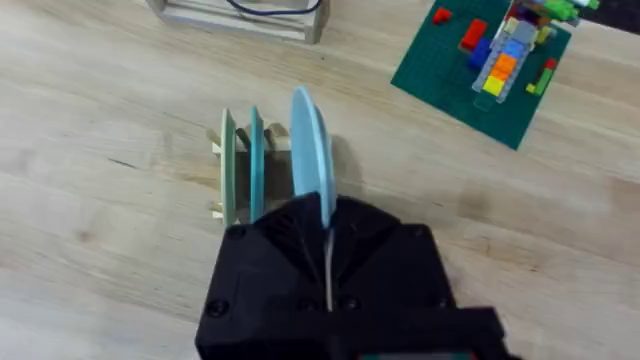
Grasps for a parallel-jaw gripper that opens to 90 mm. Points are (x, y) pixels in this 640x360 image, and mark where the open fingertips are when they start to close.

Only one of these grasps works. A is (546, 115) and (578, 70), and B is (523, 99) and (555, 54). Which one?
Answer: B

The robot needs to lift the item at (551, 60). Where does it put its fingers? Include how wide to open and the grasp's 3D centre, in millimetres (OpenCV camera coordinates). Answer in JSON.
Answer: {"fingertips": [[526, 68], [552, 85]], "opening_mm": 34, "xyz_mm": [247, -113, 419]}

